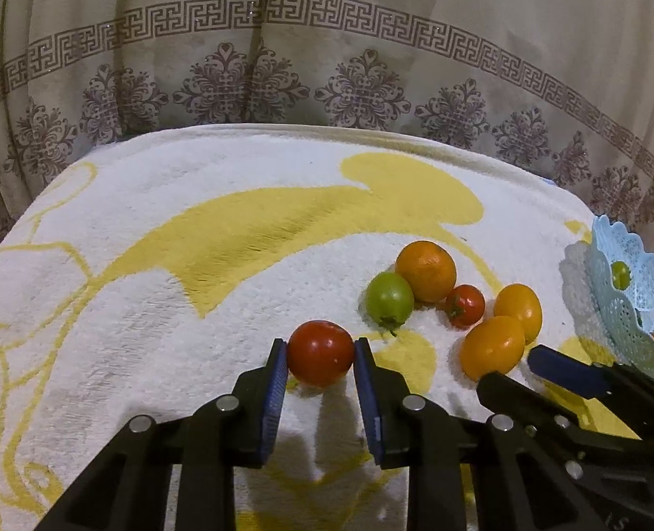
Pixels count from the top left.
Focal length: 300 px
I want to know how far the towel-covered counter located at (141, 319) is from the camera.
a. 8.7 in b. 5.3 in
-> b
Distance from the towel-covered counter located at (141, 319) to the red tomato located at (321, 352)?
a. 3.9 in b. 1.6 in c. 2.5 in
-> a
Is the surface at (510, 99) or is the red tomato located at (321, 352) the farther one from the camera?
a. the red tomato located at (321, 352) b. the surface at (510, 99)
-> b
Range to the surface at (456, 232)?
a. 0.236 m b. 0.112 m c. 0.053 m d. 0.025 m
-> a
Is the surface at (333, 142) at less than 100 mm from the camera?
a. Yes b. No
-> b
